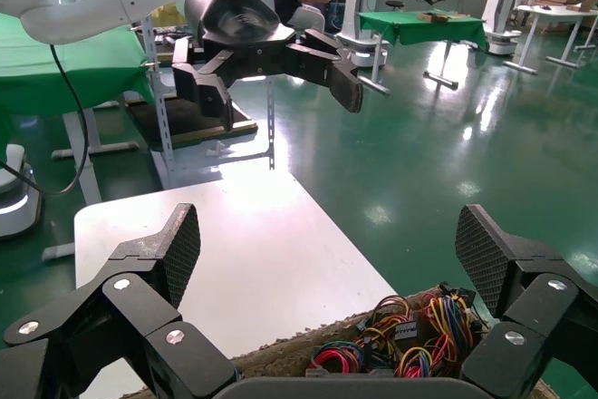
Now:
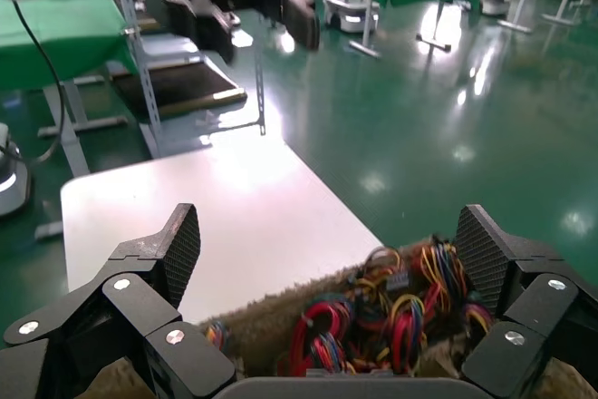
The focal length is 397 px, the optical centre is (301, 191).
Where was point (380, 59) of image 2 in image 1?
[388, 94]
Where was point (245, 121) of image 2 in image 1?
[254, 152]
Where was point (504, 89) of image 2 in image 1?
[510, 127]
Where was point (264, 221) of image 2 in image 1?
[272, 256]
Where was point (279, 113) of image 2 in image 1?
[288, 144]
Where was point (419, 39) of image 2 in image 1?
[427, 76]
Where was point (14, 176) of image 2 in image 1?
[26, 197]
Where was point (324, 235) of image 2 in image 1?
[331, 272]
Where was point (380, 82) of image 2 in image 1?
[388, 117]
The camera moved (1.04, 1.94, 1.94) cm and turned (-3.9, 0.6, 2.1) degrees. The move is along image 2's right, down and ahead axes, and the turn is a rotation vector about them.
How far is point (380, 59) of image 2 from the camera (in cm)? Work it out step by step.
Match in image 1: (388, 94)
Lens distortion: small
With the camera's turn undone = (388, 94) rotated by (3.9, -0.6, -2.1) degrees = (381, 62)
Parallax in y = 62 - 59 = 3 px, too small to triangulate
Depth ≈ 316.7 cm
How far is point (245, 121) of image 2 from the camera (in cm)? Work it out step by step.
Match in image 1: (254, 152)
Lens distortion: small
With the camera's turn undone = (254, 152) rotated by (3.9, -0.6, -2.1) degrees = (247, 126)
Parallax in y = 126 - 121 = 5 px, too small to triangulate
Depth ≈ 167.6 cm
